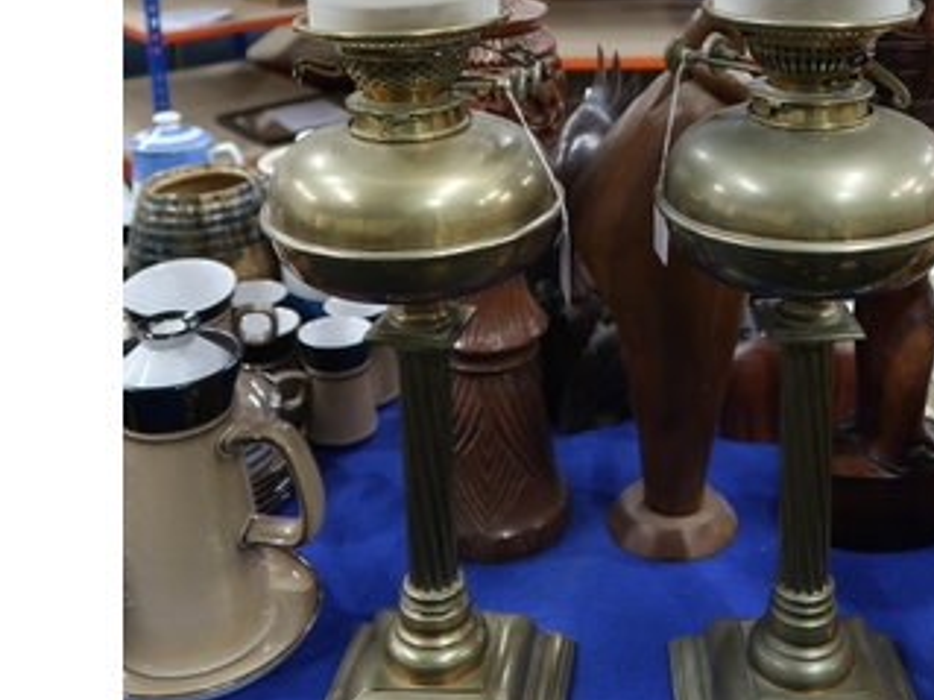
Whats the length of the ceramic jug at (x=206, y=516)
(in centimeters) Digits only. 20.8
